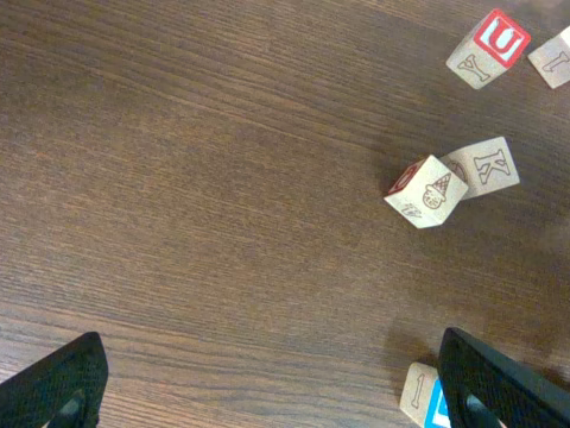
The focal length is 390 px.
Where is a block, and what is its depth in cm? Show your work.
Pixel: (494, 43)
Endpoints: (470, 32), (506, 68)
Size in pixels = √((506 − 470)² + (68 − 32)²) = 51 px
Physical size ≈ 3.2 cm
Distance = focal length × physical size ÷ size in pixels = 390 × 3.2 ÷ 51 = 24.5 cm
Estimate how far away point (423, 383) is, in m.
0.220
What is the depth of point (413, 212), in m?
0.232
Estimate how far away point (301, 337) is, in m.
0.234
